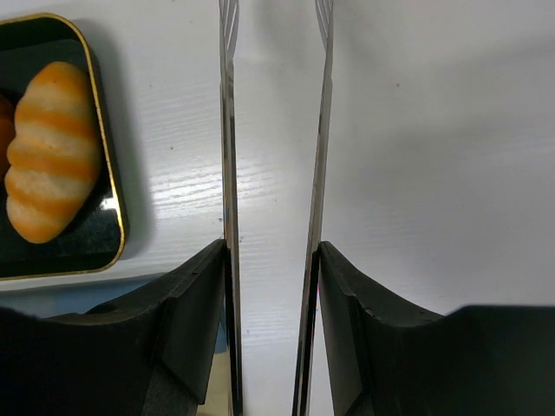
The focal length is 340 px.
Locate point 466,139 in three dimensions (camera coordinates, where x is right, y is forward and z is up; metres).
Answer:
(0.122, 0.227, 0.045)

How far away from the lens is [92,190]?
0.261m

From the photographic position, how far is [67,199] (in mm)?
237

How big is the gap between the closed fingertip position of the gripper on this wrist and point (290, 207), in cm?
10.1

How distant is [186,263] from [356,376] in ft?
0.224

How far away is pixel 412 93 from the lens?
22.6cm

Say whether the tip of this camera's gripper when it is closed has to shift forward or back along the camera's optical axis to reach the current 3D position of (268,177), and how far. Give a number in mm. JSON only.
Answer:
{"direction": "forward", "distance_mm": 97}

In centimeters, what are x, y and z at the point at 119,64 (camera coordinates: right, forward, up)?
(-12.1, 24.5, 10.2)

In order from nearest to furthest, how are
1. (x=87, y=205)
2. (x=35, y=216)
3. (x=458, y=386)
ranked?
(x=458, y=386) < (x=35, y=216) < (x=87, y=205)

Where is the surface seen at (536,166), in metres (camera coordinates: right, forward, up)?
(0.168, 0.225, 0.026)

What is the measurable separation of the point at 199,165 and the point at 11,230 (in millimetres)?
167

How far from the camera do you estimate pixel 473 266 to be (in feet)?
0.789

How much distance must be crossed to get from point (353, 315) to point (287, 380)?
231 millimetres

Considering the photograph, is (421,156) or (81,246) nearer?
(421,156)

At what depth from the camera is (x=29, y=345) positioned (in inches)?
1.60

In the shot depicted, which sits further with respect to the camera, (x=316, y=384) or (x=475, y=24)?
(x=316, y=384)

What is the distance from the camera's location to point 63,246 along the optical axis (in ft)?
0.888

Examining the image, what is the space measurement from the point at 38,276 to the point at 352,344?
27.6 centimetres

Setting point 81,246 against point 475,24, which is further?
point 81,246

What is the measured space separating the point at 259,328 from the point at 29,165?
0.652ft

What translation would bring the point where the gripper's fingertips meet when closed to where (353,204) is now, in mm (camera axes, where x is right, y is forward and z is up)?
(54, 94, 19)

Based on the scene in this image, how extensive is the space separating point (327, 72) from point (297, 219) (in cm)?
10.4

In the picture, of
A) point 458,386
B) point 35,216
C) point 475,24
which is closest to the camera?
point 458,386

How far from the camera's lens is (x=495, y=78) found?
8.63 inches

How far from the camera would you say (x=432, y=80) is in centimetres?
22.4

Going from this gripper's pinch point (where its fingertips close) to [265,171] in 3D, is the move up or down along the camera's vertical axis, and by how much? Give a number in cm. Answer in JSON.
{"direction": "up", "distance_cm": 4.4}

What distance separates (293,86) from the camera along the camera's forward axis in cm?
23.4
